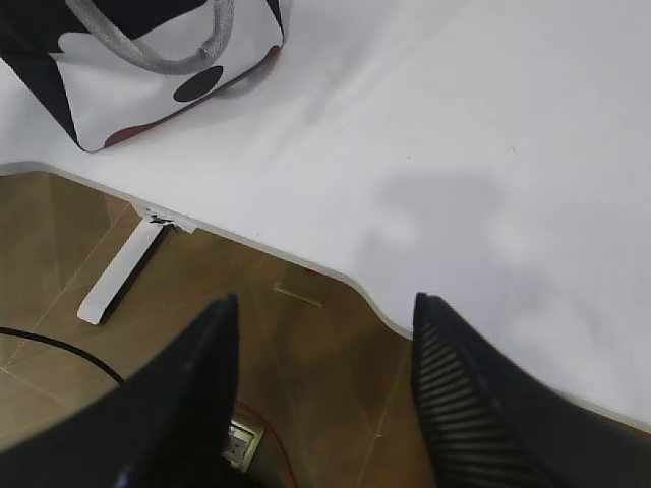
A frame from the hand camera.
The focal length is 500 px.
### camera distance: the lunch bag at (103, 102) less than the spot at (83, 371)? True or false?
True.

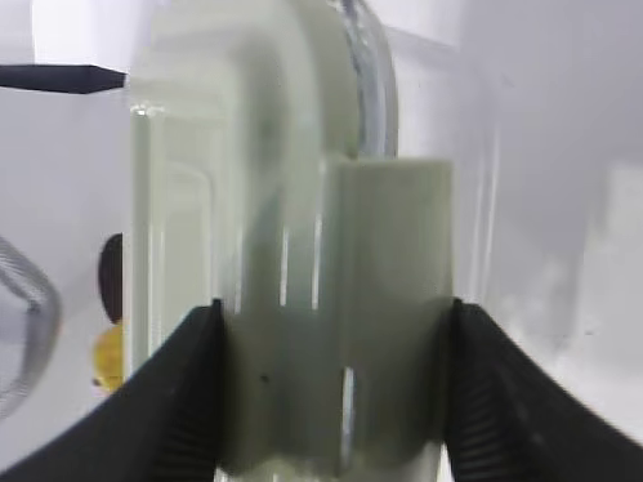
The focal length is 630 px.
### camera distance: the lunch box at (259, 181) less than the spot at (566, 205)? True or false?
True.

